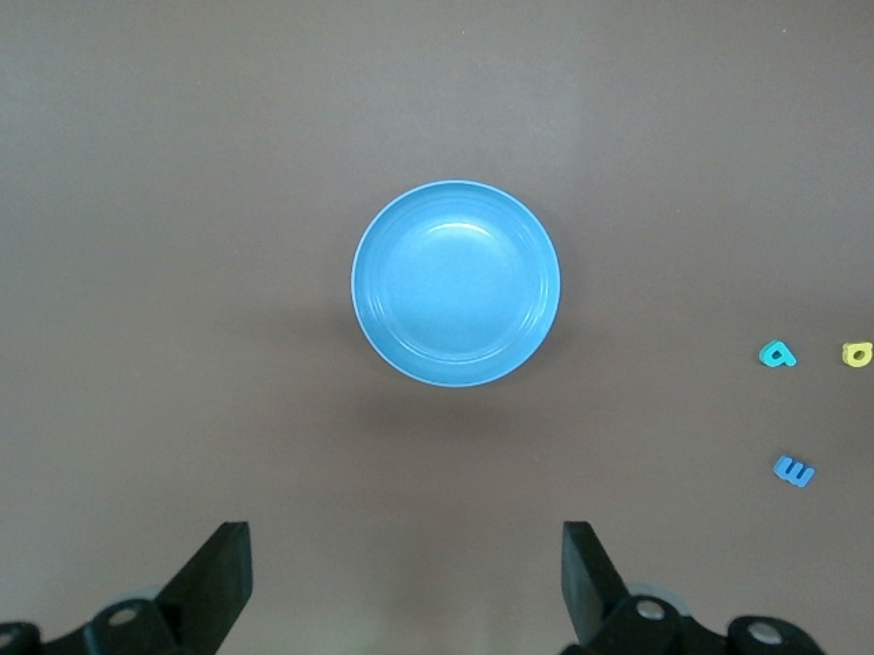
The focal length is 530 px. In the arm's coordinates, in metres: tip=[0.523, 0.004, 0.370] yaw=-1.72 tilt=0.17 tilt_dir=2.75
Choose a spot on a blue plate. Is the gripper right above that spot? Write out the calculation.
Blue plate: at (458, 284)
Spot straight below the gripper: (446, 301)
Gap right in the image ≈ 0.012 m
Gap up in the image ≈ 0.016 m
Image right, in the arm's axes = (cos(yaw), sin(yaw)) = (cos(-1.72), sin(-1.72)) = (-0.149, -0.989)
Image up, in the arm's axes = (-sin(yaw), cos(yaw)) = (0.989, -0.149)
Move = gap right × image right + gap up × image up = 0.012 × (-0.149, -0.989) + 0.016 × (0.989, -0.149) = (0.014, -0.014) m
Target = tip + move = (0.523, 0.004) + (0.014, -0.014) = (0.537, -0.010) m
Length of the move = √(0.014² + (-0.014)²) = 0.01980 m
Lined up (within 0.02 m)? 0.01980 < 0.02, so yes
